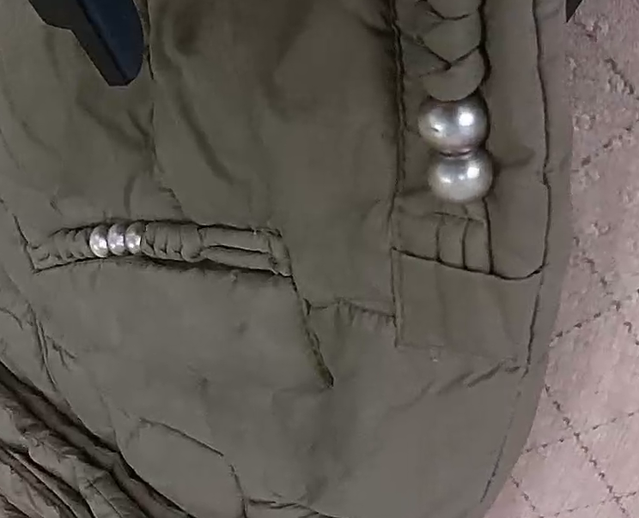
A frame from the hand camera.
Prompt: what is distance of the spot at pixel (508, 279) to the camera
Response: 10.5 centimetres.

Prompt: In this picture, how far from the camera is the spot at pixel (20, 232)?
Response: 22.4 centimetres.

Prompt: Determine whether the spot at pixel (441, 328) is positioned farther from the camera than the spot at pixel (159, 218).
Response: No.

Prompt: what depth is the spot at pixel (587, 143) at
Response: 11.6 centimetres.

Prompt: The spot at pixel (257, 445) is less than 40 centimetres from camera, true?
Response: Yes.

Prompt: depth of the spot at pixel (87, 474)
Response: 30.4 centimetres.

